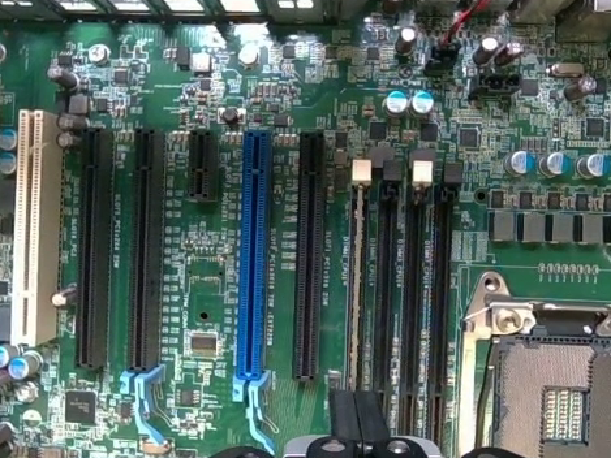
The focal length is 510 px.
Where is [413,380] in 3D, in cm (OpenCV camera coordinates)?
(4.0, 5.6, 19.0)

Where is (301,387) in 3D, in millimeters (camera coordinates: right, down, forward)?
(-1, 60, 195)

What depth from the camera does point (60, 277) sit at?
199mm

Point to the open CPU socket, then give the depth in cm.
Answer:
(576,406), 18.7 cm

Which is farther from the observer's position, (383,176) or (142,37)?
(142,37)

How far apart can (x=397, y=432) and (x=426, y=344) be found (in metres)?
0.03

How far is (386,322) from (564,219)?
0.243 ft

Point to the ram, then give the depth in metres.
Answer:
(358, 275), 0.192 metres

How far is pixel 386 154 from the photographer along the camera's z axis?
7.37 inches

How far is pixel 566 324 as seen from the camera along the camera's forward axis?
18.7 cm

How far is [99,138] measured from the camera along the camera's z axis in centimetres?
18.8

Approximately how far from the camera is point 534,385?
0.19 metres

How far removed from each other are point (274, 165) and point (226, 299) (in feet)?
0.18

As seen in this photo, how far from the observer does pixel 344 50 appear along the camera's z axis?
0.629 ft

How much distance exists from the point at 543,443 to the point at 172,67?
0.20 m

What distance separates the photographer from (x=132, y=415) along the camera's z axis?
0.655ft

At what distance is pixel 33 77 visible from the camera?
0.654 feet
